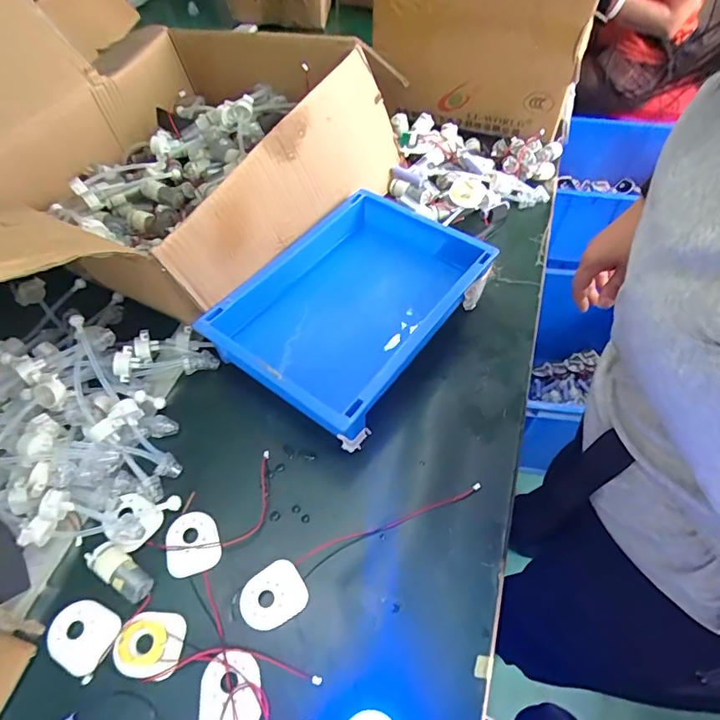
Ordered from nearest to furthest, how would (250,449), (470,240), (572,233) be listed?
(250,449)
(470,240)
(572,233)

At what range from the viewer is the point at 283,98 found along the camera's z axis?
765 mm

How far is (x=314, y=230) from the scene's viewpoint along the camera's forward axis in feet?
2.058

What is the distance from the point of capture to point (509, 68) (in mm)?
779

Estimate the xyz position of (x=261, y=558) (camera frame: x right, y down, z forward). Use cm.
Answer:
(-9.6, 19.4, 46.5)

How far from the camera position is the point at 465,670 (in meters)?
0.410

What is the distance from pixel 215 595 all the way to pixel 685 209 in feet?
1.526

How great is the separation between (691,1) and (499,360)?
1.417 m

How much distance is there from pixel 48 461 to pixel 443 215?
0.612m

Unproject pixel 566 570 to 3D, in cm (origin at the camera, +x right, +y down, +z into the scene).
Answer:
(22.8, 23.2, 52.6)

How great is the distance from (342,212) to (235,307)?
0.689ft

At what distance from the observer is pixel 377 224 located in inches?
26.17

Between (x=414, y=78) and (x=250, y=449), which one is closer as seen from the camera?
(x=250, y=449)

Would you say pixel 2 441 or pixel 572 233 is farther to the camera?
pixel 572 233

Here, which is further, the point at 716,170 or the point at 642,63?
the point at 642,63

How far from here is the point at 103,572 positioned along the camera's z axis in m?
0.440

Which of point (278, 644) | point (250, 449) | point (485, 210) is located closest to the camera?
point (278, 644)

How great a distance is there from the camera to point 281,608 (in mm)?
431

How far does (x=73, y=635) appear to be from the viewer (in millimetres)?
423

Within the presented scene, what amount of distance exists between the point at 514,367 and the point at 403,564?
0.272 meters

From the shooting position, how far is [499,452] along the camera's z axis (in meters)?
0.525

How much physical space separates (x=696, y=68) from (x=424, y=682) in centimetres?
187.8

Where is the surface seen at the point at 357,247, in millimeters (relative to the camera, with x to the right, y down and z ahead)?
(-3, -157, 665)
